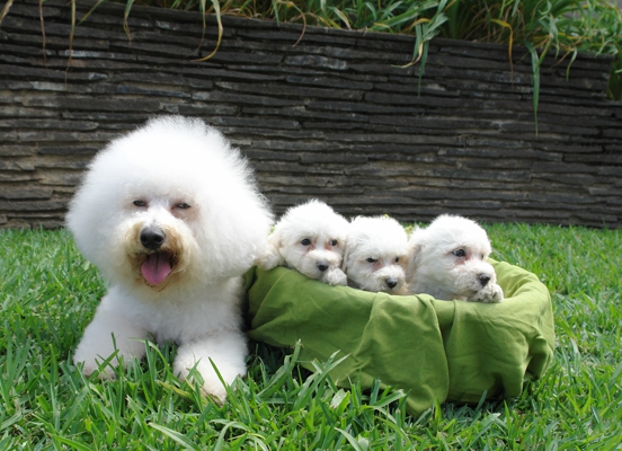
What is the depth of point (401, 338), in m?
1.112
